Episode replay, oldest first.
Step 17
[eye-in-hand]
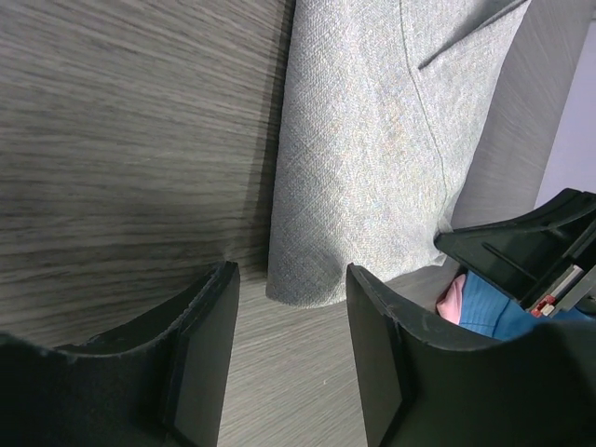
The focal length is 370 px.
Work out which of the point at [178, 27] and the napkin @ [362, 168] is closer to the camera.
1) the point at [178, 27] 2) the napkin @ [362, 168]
1
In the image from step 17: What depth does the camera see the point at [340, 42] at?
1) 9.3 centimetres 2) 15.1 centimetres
2
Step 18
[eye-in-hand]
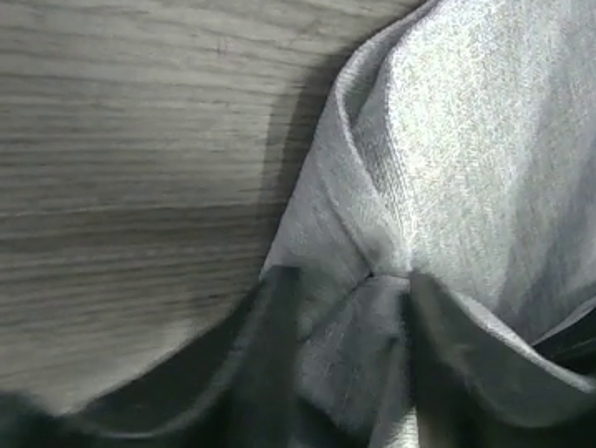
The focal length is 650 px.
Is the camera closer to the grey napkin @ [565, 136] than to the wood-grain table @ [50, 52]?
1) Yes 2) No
2
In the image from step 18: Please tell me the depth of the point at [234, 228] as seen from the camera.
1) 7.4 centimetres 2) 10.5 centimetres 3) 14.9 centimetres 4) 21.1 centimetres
3
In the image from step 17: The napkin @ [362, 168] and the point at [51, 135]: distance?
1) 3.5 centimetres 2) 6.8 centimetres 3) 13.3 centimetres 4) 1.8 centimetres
3
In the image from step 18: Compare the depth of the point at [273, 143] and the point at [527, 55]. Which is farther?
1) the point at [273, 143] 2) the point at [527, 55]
2
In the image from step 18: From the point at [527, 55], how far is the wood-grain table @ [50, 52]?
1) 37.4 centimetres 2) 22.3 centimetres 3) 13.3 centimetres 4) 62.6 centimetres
3
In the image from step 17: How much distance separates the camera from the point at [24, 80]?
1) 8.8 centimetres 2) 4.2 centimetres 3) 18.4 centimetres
1
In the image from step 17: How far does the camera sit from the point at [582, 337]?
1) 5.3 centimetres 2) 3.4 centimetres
2
